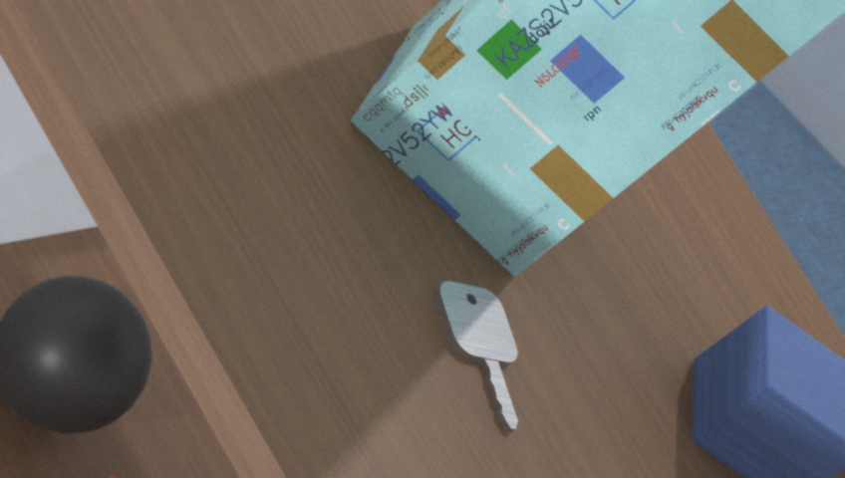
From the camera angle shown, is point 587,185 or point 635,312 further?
point 635,312

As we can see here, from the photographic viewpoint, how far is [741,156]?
11.417 feet

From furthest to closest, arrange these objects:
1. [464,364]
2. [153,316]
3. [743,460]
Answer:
[743,460], [464,364], [153,316]

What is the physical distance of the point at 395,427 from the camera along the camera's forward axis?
2.472 ft

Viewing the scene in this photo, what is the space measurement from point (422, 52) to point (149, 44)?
8.4 cm

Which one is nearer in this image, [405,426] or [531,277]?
[405,426]

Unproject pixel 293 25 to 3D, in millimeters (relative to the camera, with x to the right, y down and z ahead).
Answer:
(-39, -65, 831)

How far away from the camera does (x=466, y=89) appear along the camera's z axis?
2.636ft

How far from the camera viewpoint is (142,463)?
3.398ft

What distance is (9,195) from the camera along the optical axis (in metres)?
1.461

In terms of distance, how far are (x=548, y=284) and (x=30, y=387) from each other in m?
0.226

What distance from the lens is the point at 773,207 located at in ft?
11.355

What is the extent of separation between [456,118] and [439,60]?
0.063ft

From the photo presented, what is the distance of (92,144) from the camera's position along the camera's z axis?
737mm

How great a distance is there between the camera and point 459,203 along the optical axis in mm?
825

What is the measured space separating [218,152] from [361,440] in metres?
0.094

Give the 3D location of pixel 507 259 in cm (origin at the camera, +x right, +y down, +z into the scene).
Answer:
(2.6, 0.6, 83.0)
